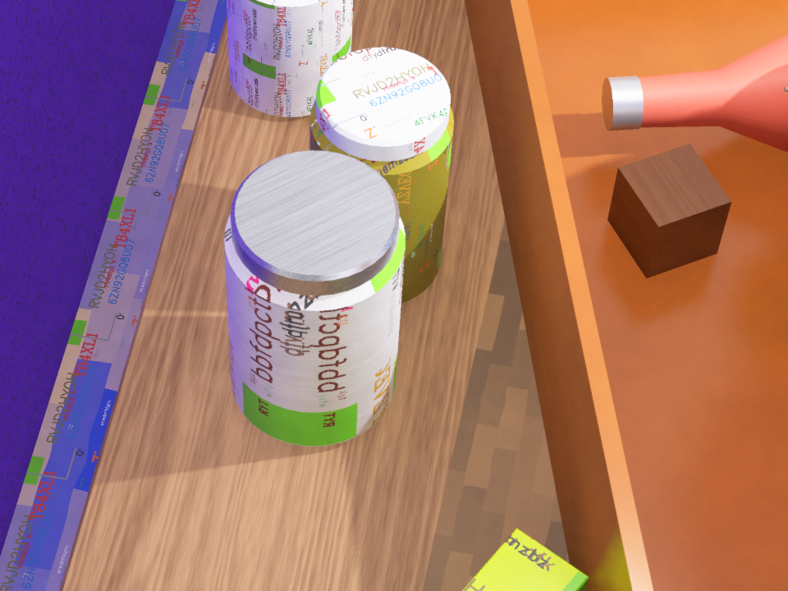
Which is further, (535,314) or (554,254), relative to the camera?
(535,314)

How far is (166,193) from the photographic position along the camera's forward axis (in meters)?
1.94

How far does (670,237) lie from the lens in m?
1.04

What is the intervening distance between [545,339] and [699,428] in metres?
0.10

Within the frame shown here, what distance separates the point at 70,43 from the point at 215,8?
45.0 centimetres

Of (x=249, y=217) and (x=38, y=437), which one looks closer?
(x=249, y=217)

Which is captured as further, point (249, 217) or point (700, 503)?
point (700, 503)

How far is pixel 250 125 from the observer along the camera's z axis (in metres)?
1.12

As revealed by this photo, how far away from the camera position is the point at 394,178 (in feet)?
3.13

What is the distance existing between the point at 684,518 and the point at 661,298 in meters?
0.14

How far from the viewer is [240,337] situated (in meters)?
0.94

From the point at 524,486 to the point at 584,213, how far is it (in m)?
0.18

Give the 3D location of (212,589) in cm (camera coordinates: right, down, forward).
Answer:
(-8.9, 14.3, 94.0)

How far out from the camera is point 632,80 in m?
1.08

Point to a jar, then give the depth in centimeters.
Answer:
(313, 296), 89.1 centimeters

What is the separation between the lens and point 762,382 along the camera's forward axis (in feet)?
3.36

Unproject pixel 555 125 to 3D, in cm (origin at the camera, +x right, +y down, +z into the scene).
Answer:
(9.4, -9.9, 112.8)

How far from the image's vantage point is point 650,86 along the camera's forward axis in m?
1.08
